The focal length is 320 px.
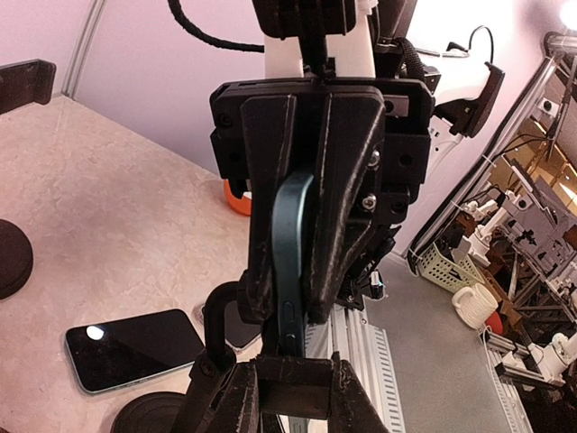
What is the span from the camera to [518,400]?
53.8 centimetres

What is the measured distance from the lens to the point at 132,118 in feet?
2.28

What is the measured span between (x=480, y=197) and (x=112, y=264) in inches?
32.33

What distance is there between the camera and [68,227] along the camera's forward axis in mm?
348

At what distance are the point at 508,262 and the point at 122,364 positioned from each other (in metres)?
4.28

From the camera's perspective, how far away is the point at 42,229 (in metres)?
0.32

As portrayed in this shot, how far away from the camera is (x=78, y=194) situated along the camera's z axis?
1.326 ft

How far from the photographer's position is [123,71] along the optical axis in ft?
2.10

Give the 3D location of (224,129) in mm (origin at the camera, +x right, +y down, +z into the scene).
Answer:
(-30, -40, 141)

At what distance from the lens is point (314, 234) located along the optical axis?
87 millimetres

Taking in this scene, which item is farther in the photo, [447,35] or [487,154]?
[487,154]

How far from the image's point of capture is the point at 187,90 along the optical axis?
0.66 meters

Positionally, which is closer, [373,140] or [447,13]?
[373,140]

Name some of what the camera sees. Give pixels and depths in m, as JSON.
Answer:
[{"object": "phone", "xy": [290, 262], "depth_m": 0.081}]

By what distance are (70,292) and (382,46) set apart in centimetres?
37.4

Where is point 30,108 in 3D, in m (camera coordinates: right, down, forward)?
(-0.542, -0.227, 0.483)

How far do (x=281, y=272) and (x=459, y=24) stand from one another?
753mm

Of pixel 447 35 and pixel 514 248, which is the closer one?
pixel 447 35
